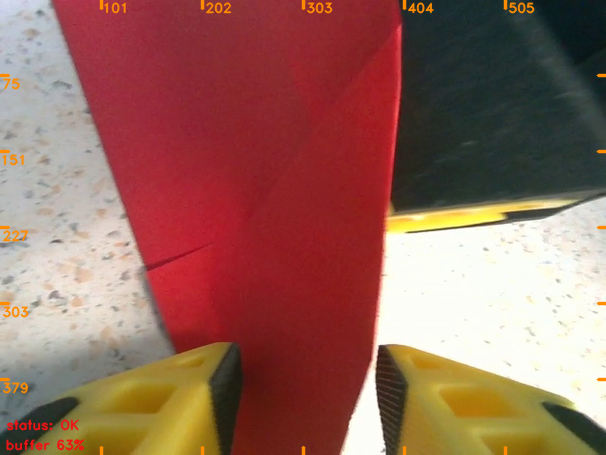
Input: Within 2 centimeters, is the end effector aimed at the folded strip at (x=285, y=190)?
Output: nope
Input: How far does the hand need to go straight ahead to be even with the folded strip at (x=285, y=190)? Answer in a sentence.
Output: In the gripper's forward direction, the gap from the tips to the folded strip at (x=285, y=190) measures 1.3 centimeters.
